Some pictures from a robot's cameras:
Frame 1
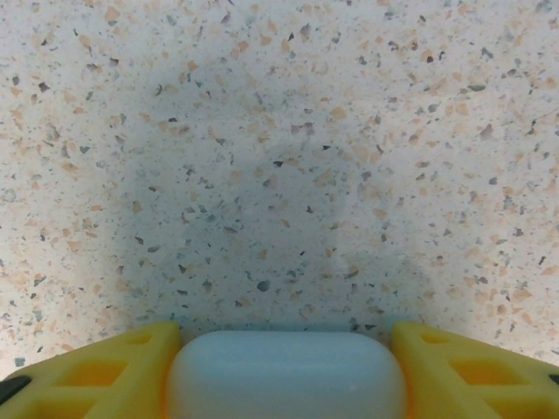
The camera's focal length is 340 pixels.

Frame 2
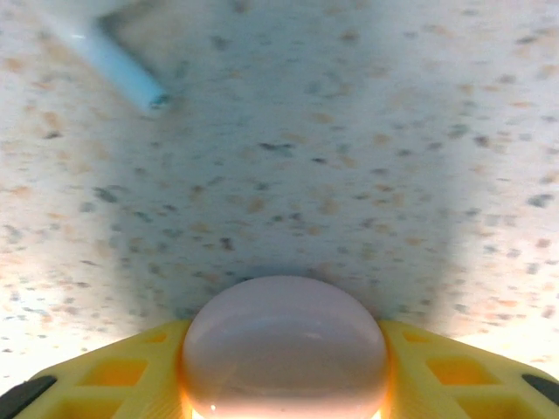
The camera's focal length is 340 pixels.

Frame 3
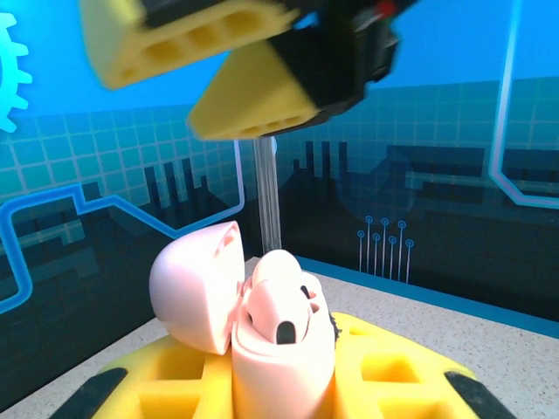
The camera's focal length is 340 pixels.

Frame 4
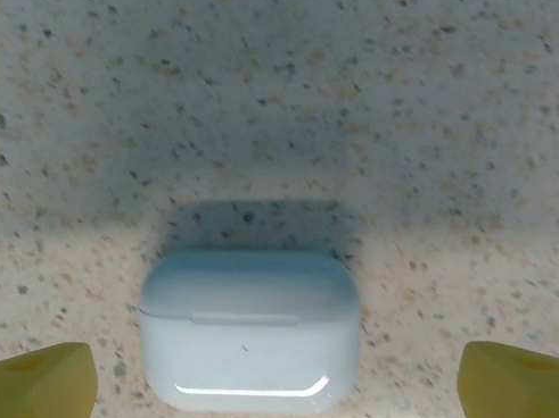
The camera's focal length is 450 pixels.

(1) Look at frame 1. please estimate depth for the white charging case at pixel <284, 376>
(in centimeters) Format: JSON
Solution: {"result_cm": 7.1}
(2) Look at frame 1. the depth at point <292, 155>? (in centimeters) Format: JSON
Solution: {"result_cm": 9.1}
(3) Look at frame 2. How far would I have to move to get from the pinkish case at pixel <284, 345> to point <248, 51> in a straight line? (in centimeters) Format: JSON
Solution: {"result_cm": 5.8}
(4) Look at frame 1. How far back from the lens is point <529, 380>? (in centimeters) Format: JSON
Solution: {"result_cm": 6.2}
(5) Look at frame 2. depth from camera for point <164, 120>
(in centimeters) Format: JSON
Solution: {"result_cm": 7.0}
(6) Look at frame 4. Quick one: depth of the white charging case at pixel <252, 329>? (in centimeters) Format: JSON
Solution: {"result_cm": 11.4}
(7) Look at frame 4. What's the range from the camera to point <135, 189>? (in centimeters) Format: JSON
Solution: {"result_cm": 13.1}
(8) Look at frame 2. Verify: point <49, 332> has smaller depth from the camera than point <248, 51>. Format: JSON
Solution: {"result": false}
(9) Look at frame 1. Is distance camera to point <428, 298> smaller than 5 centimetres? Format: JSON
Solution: {"result": false}
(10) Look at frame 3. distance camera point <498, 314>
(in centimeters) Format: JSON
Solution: {"result_cm": 62.3}
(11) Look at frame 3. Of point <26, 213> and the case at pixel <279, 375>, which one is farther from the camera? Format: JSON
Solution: {"result": "point <26, 213>"}
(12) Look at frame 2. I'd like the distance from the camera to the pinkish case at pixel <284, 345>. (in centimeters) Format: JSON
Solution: {"result_cm": 7.0}
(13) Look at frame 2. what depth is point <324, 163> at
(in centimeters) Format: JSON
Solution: {"result_cm": 7.3}
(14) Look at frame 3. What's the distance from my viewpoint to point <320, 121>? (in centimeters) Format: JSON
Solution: {"result_cm": 17.7}
